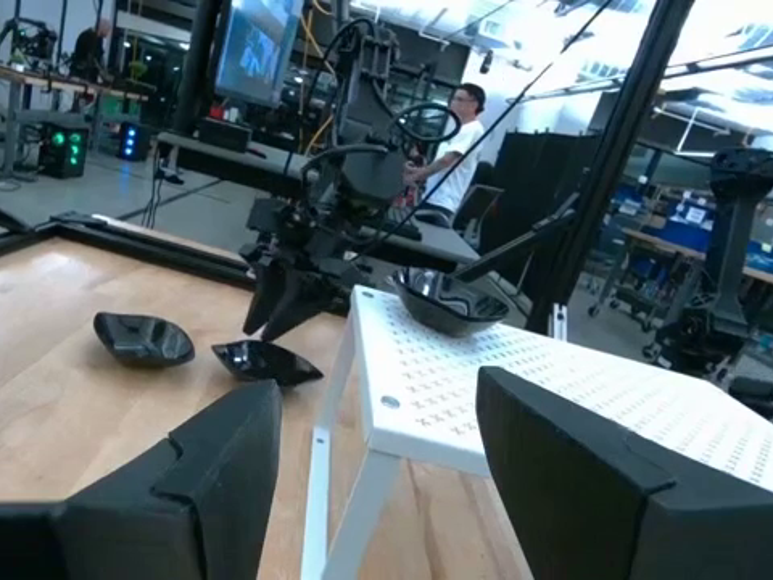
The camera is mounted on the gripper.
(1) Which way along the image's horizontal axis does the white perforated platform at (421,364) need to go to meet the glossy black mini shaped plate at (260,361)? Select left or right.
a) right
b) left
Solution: b
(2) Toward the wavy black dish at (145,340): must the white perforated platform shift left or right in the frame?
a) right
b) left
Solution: b
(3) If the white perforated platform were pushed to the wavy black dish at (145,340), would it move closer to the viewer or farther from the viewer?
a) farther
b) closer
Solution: a
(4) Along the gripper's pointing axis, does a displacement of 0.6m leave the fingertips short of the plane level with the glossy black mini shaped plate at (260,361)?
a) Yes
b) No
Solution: b
